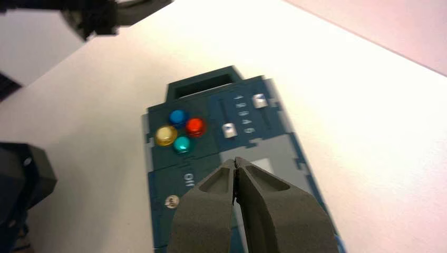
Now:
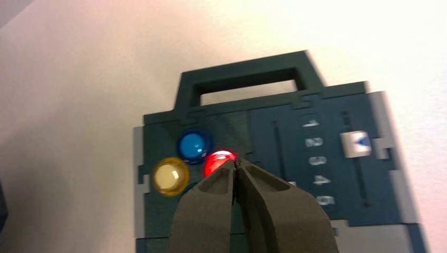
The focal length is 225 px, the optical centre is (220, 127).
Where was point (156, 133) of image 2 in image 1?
[155, 115]
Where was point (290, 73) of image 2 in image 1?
[225, 77]
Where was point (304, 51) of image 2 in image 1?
[231, 66]
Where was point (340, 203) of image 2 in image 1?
[257, 130]
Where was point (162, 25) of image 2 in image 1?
[151, 70]
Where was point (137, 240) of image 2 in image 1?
[149, 173]
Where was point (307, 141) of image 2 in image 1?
[237, 105]
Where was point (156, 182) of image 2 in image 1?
[157, 138]
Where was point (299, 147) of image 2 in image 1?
[233, 108]
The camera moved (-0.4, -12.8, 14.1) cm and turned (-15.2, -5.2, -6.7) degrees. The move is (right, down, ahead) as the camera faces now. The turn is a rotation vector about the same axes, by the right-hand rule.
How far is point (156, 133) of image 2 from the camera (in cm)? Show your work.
In image 1: (155, 115)
Lens distortion: small
With the camera's turn undone = (155, 115) rotated by (15.2, 5.2, 6.7) degrees = (179, 47)
Parallax in y = 47 - 133 = -86 px
Pixels from centre = 47 - 127 = -80 px
Depth = (focal length * move down - pixels from centre * move ahead) / parallax = (225 * (-12.8) - (-80) * 14.1) / (-86) = (-2880 - (-1128)) / (-86) = -1752 / (-86) = 20.4 cm
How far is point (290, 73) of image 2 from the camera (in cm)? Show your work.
In image 1: (225, 77)
Lens distortion: small
With the camera's turn undone = (225, 77) rotated by (15.2, 5.2, 6.7) degrees = (257, 10)
Parallax in y = 10 - 73 = -63 px
Pixels from centre = 10 - 127 = -117 px
Depth = (focal length * move down - pixels from centre * move ahead) / parallax = (225 * (-12.8) - (-117) * 14.1) / (-63) = (-2880 - (-1649.7)) / (-63) = -1230.3 / (-63) = 19.5 cm
